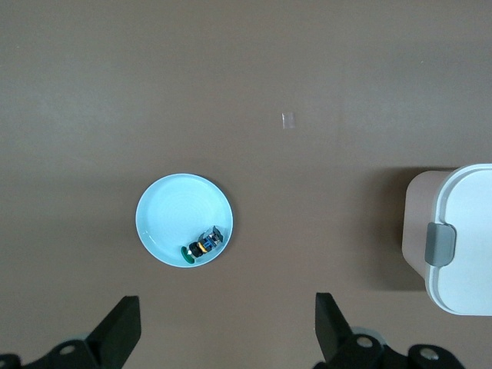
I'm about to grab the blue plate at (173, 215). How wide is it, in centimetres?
About 18.7 centimetres.

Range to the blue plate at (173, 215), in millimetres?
Estimated at 581 millimetres.

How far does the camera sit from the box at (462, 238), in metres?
I'd estimate 0.433 metres.

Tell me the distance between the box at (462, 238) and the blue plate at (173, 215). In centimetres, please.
That's roughly 48.4 centimetres.

